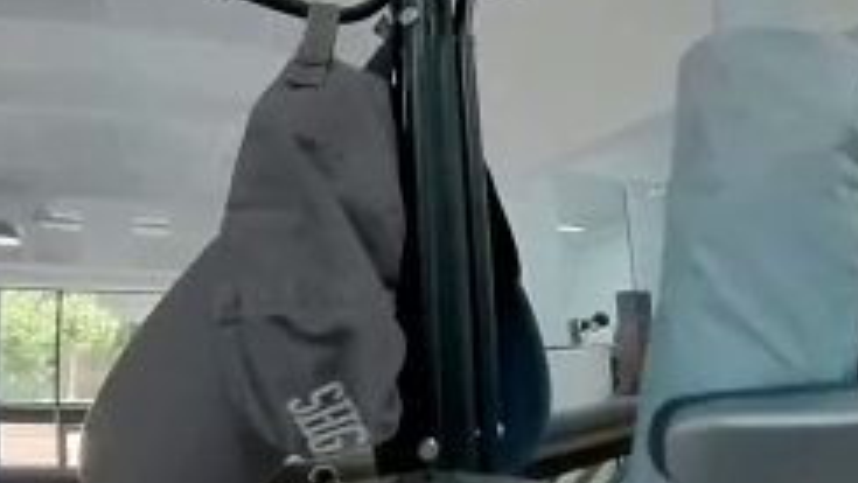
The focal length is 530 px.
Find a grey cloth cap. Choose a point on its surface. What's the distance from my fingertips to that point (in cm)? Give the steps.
Where the fingertips would meet: pixel (462, 454), depth ≈ 11.0 cm
Grey cloth cap: pixel (267, 362), depth ≈ 20.5 cm
Forward = object depth − fingertip depth = 20.5 − 11.0 = 9.5 cm
Right of the fingertips ≈ -7.2 cm
Down from the fingertips ≈ 0.8 cm
Distance = √(forward² + right² + down²) = √(9.5² + (-7.2)² + 0.8²) = 11.9 cm
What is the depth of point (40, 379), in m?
5.289
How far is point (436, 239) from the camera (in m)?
0.280
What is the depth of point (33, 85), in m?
4.242
